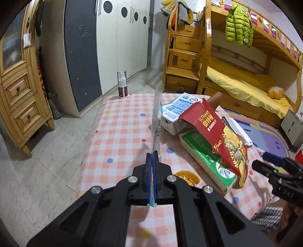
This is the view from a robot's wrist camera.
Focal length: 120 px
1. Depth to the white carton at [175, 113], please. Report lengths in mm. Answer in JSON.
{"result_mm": 241}
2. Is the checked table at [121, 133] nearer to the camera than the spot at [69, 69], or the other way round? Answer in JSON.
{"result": "checked table at [121, 133]"}
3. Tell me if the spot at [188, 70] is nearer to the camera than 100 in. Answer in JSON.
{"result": true}
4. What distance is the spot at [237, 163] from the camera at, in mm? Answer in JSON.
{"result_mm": 168}
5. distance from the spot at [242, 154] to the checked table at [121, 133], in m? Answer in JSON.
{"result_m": 0.276}
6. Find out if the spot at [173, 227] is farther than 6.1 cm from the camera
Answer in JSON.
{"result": true}
